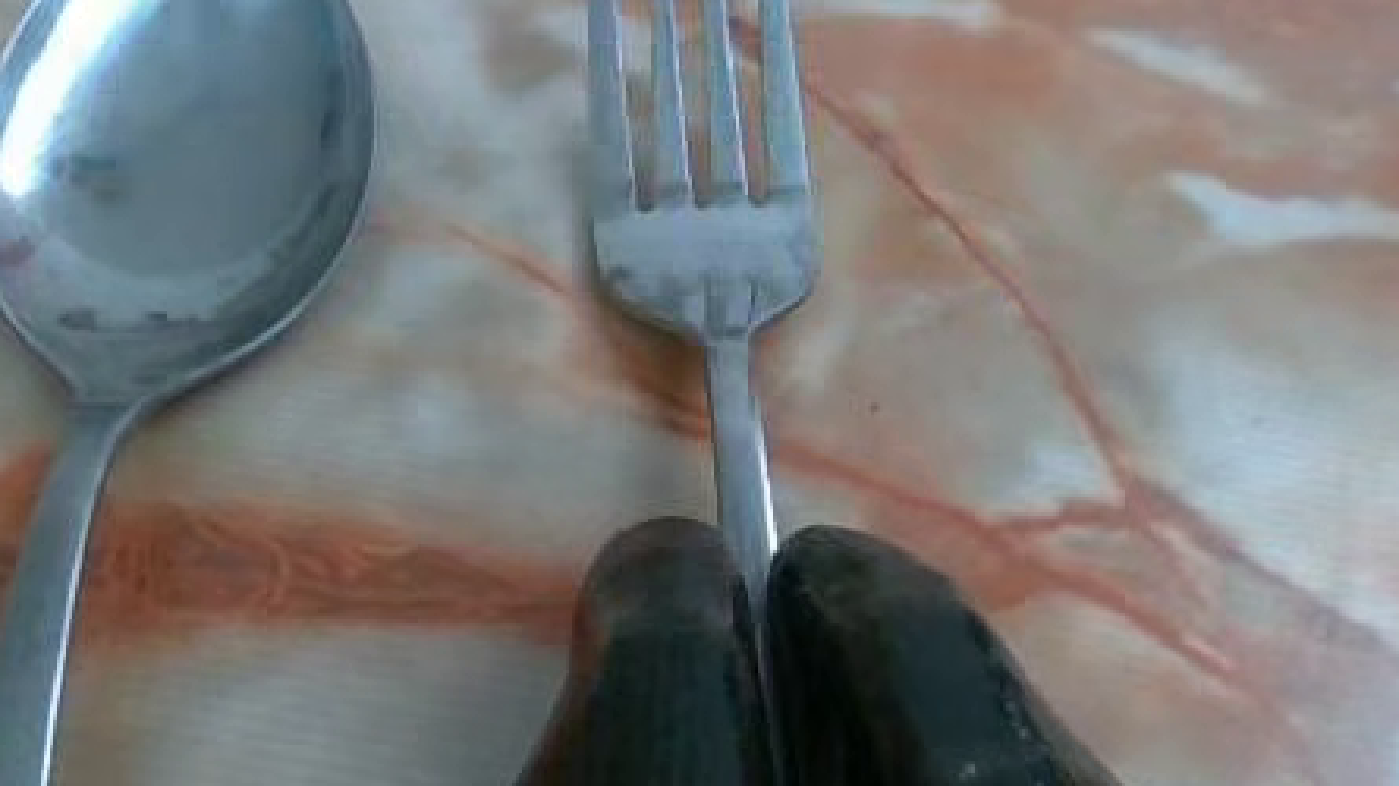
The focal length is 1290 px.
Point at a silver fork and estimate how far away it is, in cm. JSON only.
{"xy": [708, 262], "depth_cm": 13.8}
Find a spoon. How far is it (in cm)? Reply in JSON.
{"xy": [171, 149], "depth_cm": 13.4}
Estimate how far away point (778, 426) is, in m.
0.127
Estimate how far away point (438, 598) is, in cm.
11.4
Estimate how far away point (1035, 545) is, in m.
0.120
